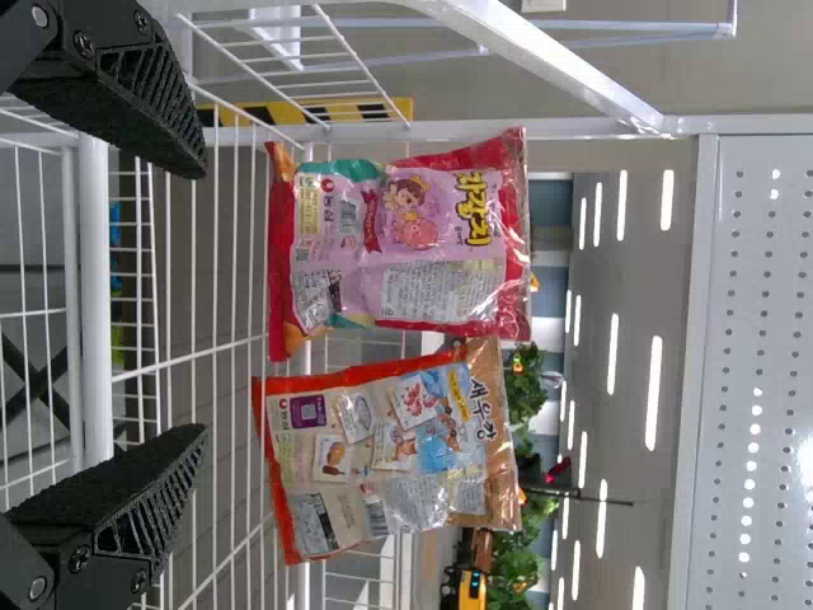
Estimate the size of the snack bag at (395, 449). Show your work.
True size ≈ 20.4 cm
Edge pixels: (270, 469), (510, 432)
Apparent size = √((510 - 270)² + (469 - 432)²) = 243 px
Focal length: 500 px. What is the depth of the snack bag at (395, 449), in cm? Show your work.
Distance from the camera = focal length × true size / apparent size = 500 × 20.4 / 243 = 42.0 cm
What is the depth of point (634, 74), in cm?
132.1
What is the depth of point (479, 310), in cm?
41.4
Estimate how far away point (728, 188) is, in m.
0.40
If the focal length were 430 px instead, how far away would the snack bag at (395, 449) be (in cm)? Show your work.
Distance from the camera = focal length × true size / apparent size = 430 × 20.4 / 243 = 36.1 cm
